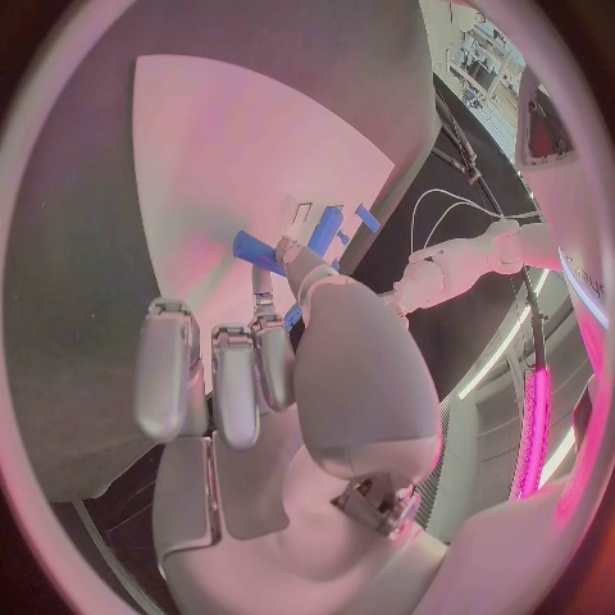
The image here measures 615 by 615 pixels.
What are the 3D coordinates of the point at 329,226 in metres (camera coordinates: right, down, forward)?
(0.029, -0.065, 0.165)

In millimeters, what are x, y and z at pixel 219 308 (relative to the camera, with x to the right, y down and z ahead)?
(-83, 1, 166)

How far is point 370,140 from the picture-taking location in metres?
0.159

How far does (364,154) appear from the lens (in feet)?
0.559

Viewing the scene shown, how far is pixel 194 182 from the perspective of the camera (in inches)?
2.77

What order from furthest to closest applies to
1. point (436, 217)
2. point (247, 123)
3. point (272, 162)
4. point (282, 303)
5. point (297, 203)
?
1. point (436, 217)
2. point (282, 303)
3. point (297, 203)
4. point (272, 162)
5. point (247, 123)

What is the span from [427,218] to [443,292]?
418 mm

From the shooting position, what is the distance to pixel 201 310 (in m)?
0.144

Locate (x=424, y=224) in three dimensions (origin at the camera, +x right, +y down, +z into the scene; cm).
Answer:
(51.2, -27.2, 57.7)

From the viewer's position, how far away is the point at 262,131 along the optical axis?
0.078 m

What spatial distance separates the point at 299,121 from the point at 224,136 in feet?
0.171

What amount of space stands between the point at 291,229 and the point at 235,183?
6.9 cm

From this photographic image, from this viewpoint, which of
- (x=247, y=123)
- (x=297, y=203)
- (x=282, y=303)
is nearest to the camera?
(x=247, y=123)

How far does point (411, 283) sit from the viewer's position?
13.16 inches

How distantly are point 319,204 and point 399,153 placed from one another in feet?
0.816

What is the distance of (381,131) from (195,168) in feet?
0.711

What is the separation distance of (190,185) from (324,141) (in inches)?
4.23

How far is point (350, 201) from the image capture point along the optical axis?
0.767 feet

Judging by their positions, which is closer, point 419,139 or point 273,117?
point 273,117

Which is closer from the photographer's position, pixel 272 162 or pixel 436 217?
pixel 272 162

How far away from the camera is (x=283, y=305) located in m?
0.322

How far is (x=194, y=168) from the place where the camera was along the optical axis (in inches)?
2.58

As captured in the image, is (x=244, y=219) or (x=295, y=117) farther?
(x=244, y=219)
